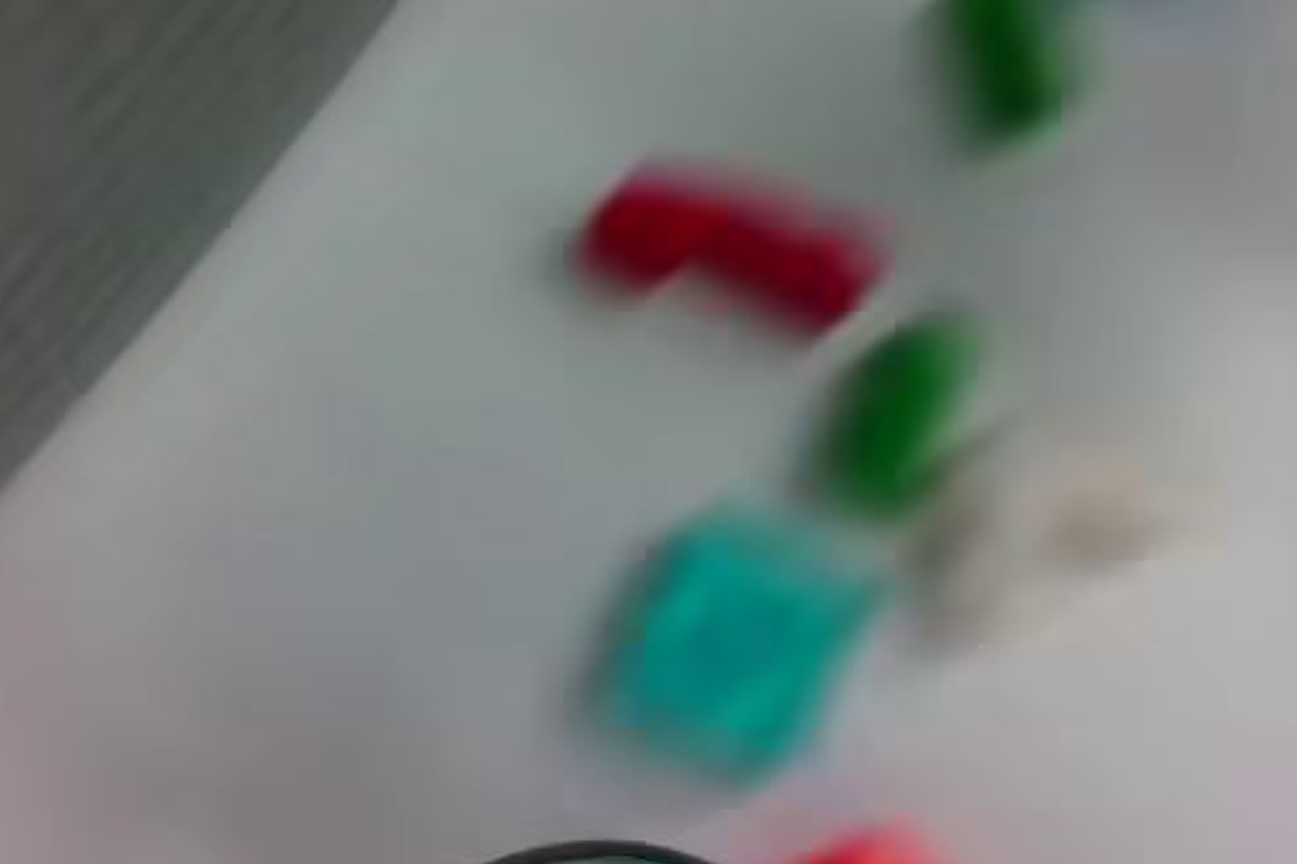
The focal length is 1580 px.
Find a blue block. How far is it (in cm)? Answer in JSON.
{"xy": [750, 618], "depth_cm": 25.2}
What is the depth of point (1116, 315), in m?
0.29
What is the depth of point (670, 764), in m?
0.26
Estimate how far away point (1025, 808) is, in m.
0.26
